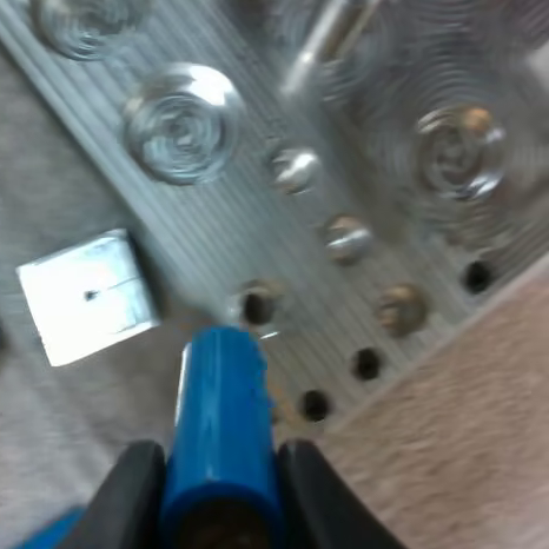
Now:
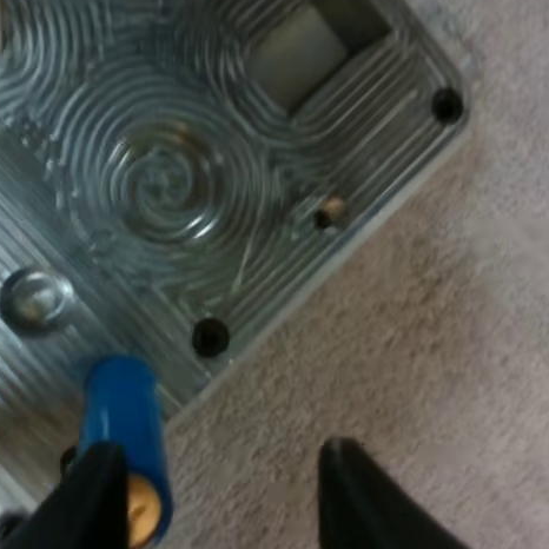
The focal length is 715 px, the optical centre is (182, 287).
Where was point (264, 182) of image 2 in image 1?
[535, 155]
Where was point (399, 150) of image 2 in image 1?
out of view
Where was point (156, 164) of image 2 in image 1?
[448, 139]
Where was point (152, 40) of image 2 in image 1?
[455, 43]
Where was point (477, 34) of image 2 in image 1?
out of view
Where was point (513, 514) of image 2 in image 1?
out of view
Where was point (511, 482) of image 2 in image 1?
out of view
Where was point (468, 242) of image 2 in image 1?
out of view
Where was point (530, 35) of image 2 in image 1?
out of view
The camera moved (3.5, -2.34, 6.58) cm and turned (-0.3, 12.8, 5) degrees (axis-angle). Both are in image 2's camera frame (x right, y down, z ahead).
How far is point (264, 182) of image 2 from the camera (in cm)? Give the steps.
Match in image 1: (535, 155)
Lens distortion: small
Corrected for the turn = (535, 155) rotated by (0.3, -12.8, -5) degrees = (342, 140)
Shift in x = 342 - 264 = 78 px
Pixels from centre = 342 - 182 = 160 px
Depth = (focal length * move right - pixels from centre * move ahead) / shift = (715 * 3.5 - 160 * 6.58) / 78 = (2502.5 - 1052.8) / 78 = 1449.7 / 78 = 18.6 cm
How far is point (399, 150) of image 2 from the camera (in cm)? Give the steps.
Match in image 1: out of view, so can't triangulate
Depth by eye: about 20.0 cm
